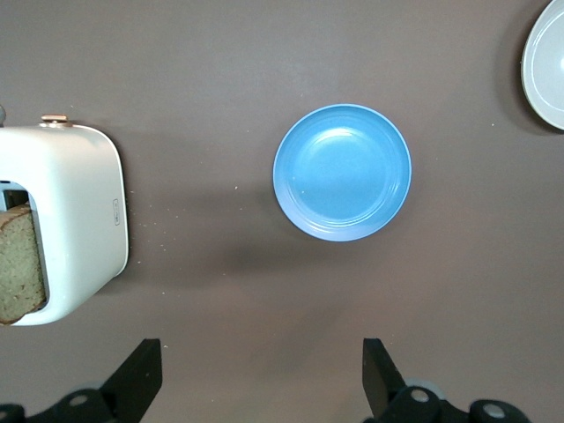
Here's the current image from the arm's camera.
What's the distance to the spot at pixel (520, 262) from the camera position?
approximately 0.555 m

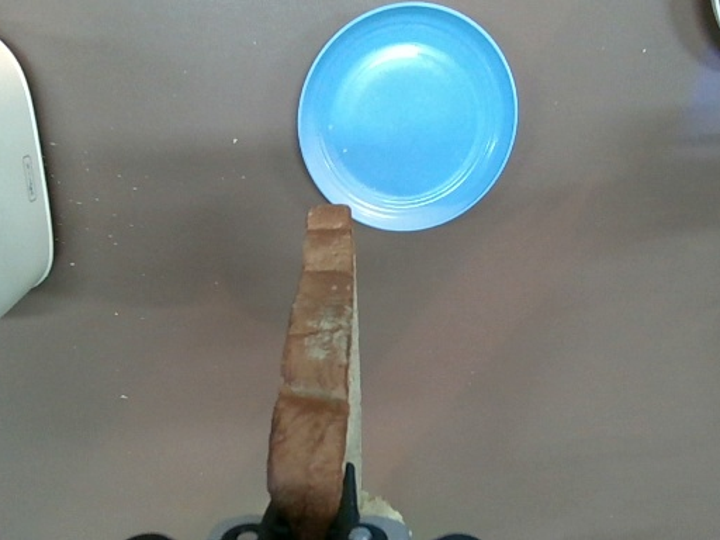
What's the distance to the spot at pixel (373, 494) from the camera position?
approximately 0.682 m

